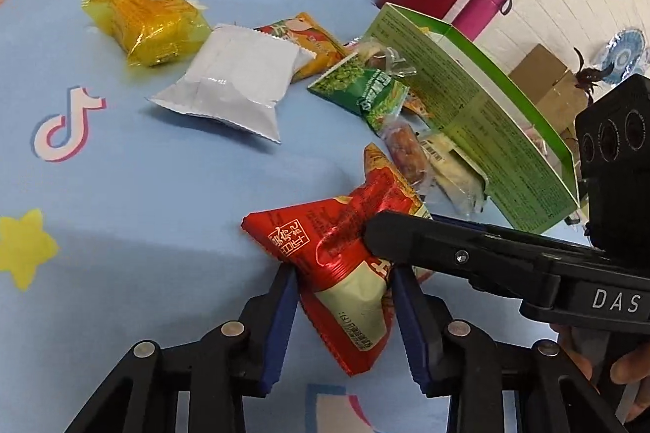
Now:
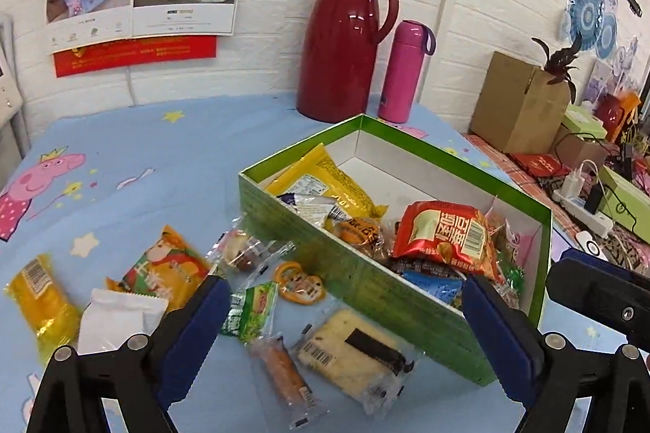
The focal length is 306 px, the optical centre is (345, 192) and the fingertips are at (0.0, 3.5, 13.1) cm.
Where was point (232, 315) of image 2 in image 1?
[373, 90]
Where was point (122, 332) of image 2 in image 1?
[273, 53]
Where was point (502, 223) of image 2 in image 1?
[540, 140]
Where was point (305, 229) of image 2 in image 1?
[440, 59]
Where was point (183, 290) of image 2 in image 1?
[320, 58]
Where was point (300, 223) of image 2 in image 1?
[439, 53]
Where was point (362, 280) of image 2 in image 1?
[471, 111]
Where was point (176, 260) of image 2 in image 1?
[314, 37]
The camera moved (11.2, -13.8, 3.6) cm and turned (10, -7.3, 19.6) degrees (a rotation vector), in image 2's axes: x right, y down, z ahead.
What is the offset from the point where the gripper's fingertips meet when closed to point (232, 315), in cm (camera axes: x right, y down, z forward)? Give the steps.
Same point in image 1: (373, 90)
Lens distortion: too large to triangulate
Depth by eye ≈ 20.2 cm
Right of the camera ≈ -8.3 cm
Down from the camera ≈ 9.1 cm
Offset = (right, down, depth) - fingertips = (-8.3, 9.1, 20.2) - (0.0, 3.5, 13.1) = (-8.3, 5.6, 7.1) cm
Would the fingertips close on that exact spot? no
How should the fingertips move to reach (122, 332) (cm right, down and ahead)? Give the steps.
Same point in image 1: (273, 53)
Lens distortion: too large to triangulate
Depth by eye ≈ 15.6 cm
Right of the camera ≈ -15.7 cm
Down from the camera ≈ 9.8 cm
Offset = (right, down, depth) - fingertips = (-15.7, 9.8, 15.6) - (0.0, 3.5, 13.1) = (-15.7, 6.3, 2.5) cm
Would the fingertips close on that exact spot? no
